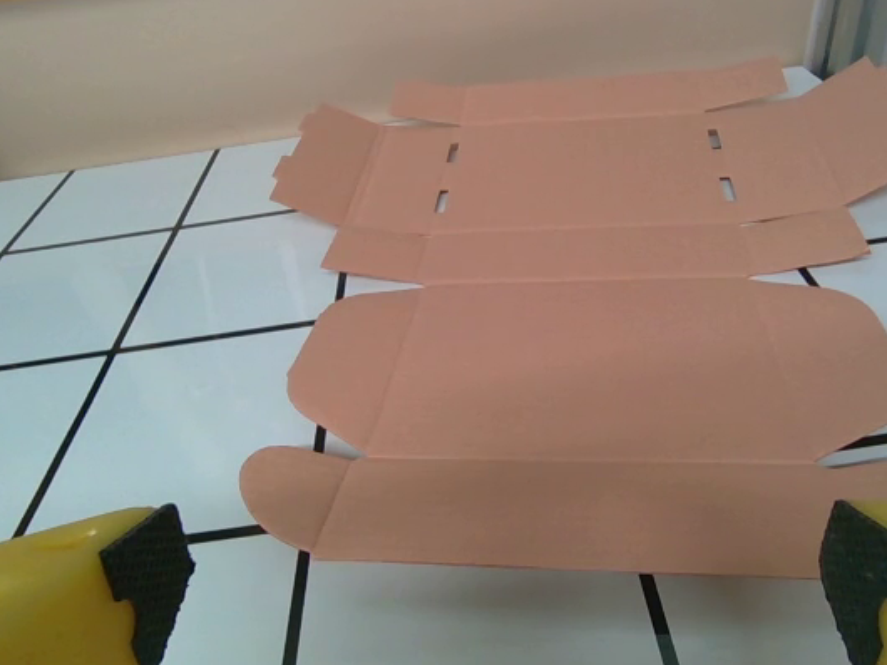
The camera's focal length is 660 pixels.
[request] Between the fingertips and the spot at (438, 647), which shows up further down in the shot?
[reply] the spot at (438, 647)
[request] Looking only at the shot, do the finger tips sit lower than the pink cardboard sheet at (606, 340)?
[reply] yes
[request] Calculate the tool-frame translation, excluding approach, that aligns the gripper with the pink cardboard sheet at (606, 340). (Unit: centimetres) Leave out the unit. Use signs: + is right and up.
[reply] (+4.3, -5.7)
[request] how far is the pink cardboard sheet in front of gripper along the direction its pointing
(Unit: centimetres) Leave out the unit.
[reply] 15.4
